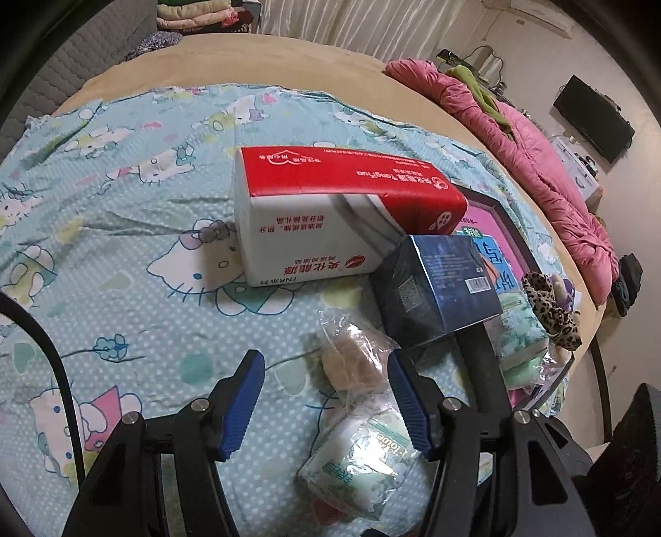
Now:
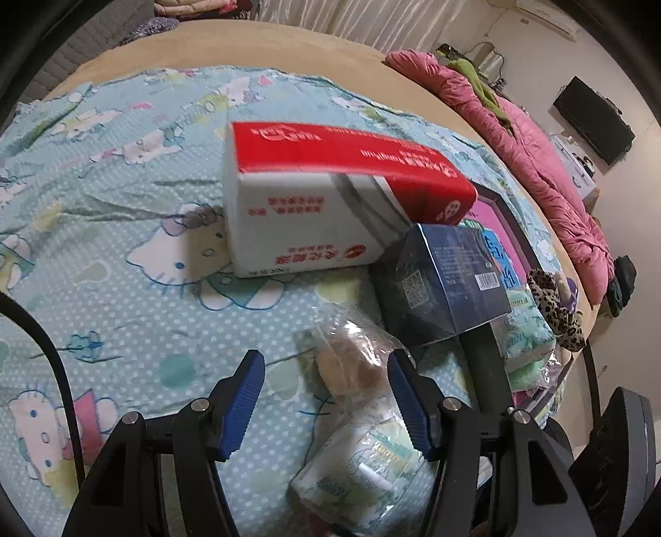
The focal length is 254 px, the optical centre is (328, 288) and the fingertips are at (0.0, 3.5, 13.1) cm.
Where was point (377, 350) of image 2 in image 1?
[376, 349]
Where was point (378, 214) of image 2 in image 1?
[374, 227]
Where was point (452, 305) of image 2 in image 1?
[442, 307]
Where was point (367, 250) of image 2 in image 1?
[366, 260]
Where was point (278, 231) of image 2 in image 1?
[285, 245]
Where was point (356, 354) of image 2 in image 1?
[357, 352]
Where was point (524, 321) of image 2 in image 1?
[517, 321]
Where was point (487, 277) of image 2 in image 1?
[477, 281]
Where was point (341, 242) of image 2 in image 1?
[342, 254]
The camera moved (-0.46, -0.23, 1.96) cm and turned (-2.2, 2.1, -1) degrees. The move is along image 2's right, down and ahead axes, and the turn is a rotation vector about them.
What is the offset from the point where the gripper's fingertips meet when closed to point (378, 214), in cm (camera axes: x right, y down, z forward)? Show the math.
Same point in image 1: (374, 227)
Lens distortion: too large to triangulate
Estimated depth ≈ 14.6 cm
Right of the camera ≈ 3.0 cm
Down from the camera ≈ -4.5 cm
From the fingertips = (right, down, depth) - fingertips = (3.0, -4.5, 14.6) - (0.0, 3.5, 13.1) = (3.0, -8.0, 1.5) cm
Between the fingers? no
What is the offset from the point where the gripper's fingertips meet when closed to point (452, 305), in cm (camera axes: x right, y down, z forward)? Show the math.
Same point in image 1: (442, 307)
Lens distortion: small
With the camera's turn undone = (442, 307) rotated by (2.2, -2.1, 1) degrees = (430, 299)
Shift in x = 430 - 452 = -22 px
Pixels from centre = 430 - 328 = 102 px
Depth = (focal length · move right - pixels from centre · move ahead) / shift = (254 · (-0.46) - 102 · 1.96) / (-22) = (-116.84 - 199.92) / (-22) = -316.76 / (-22) = 14.4 cm
Right of the camera ≈ 7.7 cm
Down from the camera ≈ 1.0 cm
From the fingertips = (right, down, depth) - fingertips = (7.7, 1.0, 14.4) - (0.0, 3.5, 13.1) = (7.7, -2.5, 1.3) cm
Between the fingers? no
